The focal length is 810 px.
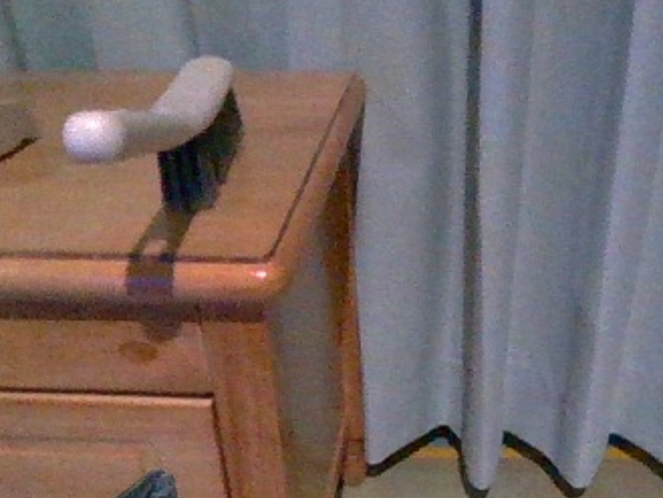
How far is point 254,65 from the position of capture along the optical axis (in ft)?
2.77

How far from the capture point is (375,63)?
0.81 meters

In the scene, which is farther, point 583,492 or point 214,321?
point 583,492

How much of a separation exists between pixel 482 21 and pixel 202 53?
0.944 feet

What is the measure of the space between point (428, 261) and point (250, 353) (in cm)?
47.7

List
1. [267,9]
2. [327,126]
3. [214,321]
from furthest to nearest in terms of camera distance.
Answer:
[267,9] > [327,126] > [214,321]

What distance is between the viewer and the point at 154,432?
52.8 cm

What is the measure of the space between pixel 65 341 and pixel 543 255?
0.55 metres

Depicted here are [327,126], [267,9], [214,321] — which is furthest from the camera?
[267,9]

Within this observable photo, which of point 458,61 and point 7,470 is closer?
point 7,470

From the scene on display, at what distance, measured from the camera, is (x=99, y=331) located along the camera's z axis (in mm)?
492

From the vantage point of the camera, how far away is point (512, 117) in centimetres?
77.5

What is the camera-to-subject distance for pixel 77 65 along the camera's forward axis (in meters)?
0.86

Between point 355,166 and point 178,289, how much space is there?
0.43 metres

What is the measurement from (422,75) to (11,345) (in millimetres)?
482

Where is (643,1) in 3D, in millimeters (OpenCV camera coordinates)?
(276, -220, 700)

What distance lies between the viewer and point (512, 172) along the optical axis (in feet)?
2.62

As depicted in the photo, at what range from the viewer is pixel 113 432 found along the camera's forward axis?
1.746 feet

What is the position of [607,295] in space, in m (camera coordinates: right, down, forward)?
(0.296, 0.049, 0.833)

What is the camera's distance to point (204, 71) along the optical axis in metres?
0.58

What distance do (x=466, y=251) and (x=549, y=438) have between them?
285mm

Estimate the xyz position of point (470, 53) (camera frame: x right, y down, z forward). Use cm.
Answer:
(13.8, -19.2, 79.9)
